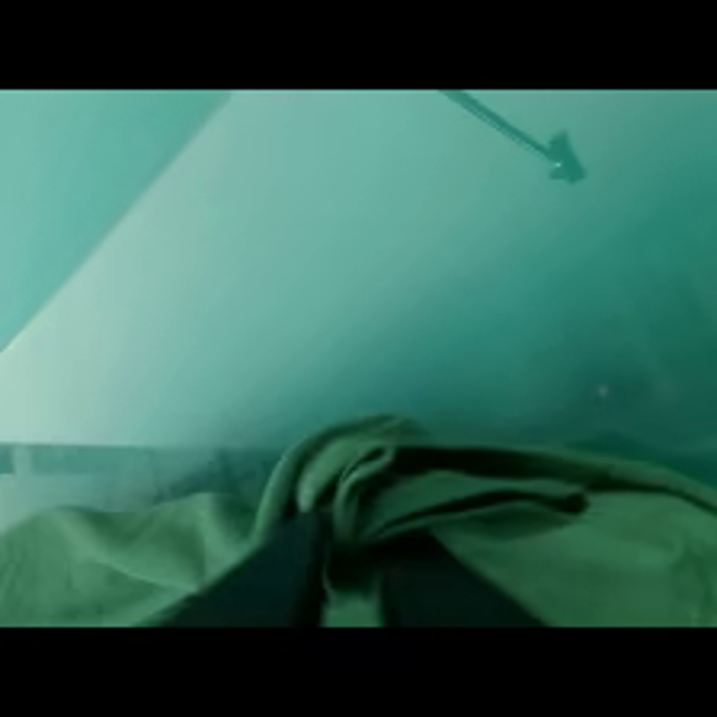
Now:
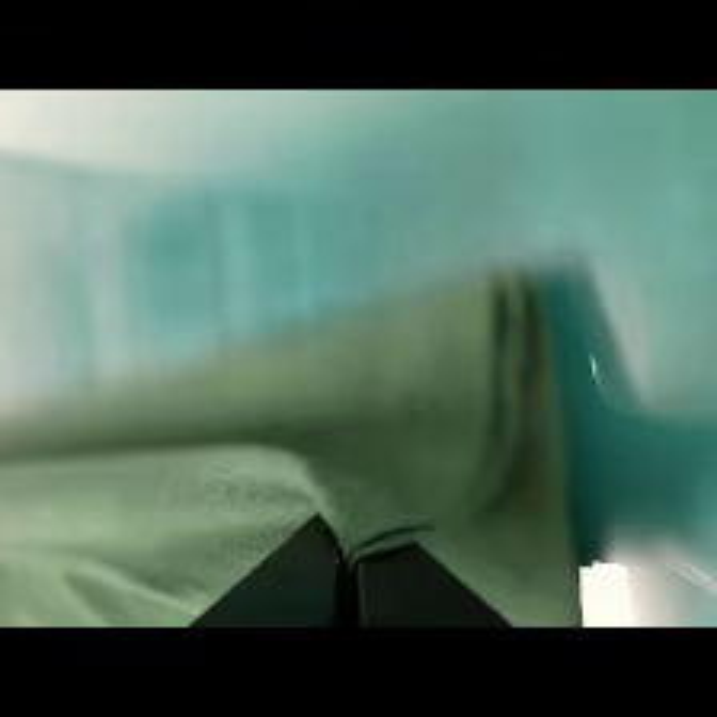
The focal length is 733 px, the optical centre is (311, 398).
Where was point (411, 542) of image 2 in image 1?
on the gripper
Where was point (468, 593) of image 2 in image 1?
on the gripper
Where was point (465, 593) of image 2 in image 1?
on the gripper
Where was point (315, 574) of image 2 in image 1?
on the gripper
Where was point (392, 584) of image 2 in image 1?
on the gripper
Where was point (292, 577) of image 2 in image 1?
on the gripper
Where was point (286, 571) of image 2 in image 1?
on the gripper
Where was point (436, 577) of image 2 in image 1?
on the gripper
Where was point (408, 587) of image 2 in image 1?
on the gripper
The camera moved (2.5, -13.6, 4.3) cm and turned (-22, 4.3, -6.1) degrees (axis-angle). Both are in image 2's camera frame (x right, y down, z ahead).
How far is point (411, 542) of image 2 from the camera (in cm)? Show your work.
Same point in image 1: it moves with the camera, so can't triangulate
Depth: about 13.6 cm
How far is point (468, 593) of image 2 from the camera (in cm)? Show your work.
Same point in image 1: it moves with the camera, so can't triangulate
Depth: about 11.4 cm
